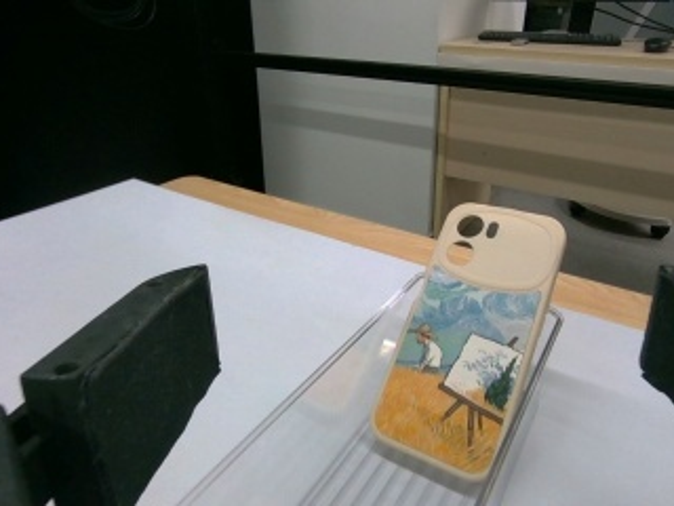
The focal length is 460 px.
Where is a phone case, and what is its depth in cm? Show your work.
Location: (466, 342)
Opposite edges: (425, 460), (516, 210)
Size in the image = sqrt((516 - 425)^2 + (460 - 210)^2) = 266 px
Physical size: about 16.5 cm
Depth = focal length * physical size / size in the image = 460 * 16.5 / 266 = 28.5 cm
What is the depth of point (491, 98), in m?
1.405
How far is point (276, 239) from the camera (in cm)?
52.1
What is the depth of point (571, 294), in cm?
45.1
